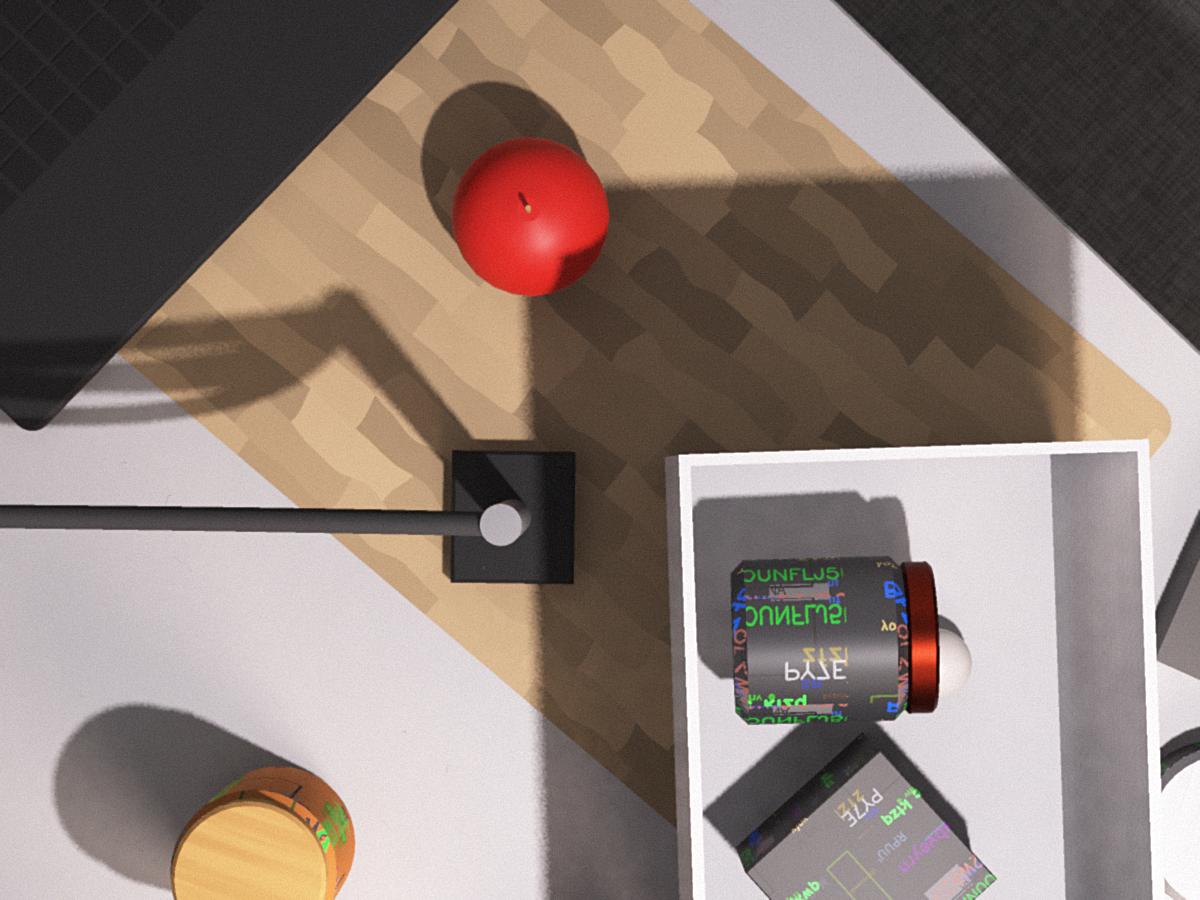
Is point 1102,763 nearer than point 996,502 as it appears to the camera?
Yes

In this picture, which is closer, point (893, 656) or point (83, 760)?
point (893, 656)

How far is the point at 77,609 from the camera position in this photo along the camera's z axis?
4.433 feet

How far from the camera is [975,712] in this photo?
134.9cm

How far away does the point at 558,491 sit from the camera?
4.386ft

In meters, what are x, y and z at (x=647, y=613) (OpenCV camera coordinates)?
(0.024, 0.083, 1.352)

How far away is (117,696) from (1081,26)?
39.20 inches

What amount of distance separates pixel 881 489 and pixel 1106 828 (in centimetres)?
21.5

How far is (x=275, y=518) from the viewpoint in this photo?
46.35 inches

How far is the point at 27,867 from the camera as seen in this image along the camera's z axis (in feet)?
4.430

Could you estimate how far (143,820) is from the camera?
4.431 feet

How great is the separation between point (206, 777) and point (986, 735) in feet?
1.300

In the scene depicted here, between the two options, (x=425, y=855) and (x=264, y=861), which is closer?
(x=264, y=861)

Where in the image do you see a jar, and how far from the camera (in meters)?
[834,640], 1.245 meters

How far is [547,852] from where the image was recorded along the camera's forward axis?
1351 mm

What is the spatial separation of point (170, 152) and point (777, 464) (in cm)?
34.4

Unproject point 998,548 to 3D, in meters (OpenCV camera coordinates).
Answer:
(0.202, 0.050, 1.349)

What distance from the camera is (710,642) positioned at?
134.9 centimetres
